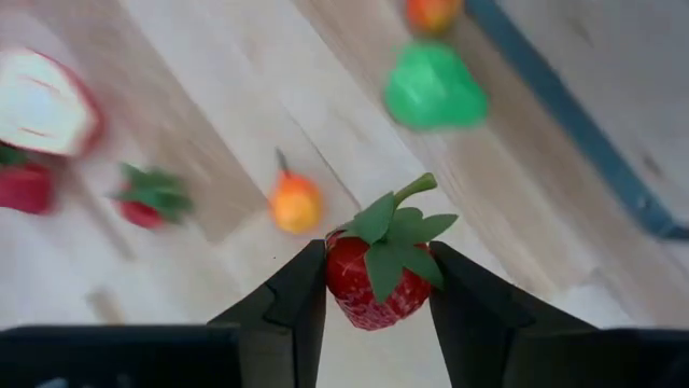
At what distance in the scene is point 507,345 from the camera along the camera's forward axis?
0.196 feet

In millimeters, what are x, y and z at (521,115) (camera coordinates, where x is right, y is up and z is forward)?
(104, 47, 207)

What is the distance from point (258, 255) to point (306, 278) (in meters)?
0.149

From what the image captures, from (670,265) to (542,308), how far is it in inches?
7.94

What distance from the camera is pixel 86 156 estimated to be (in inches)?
8.97

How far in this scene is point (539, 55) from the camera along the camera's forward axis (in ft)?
0.676

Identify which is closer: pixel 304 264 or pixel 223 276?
pixel 304 264

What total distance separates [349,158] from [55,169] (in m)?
0.194

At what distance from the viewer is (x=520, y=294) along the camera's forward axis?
7.0 cm

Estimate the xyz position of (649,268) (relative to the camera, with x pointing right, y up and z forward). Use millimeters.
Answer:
(175, -43, 199)

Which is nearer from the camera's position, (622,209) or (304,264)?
(304,264)

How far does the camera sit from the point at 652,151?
20.0cm

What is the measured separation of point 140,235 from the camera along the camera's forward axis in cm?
22.4

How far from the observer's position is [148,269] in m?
0.223

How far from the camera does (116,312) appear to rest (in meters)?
0.224

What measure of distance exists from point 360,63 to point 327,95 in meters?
0.028
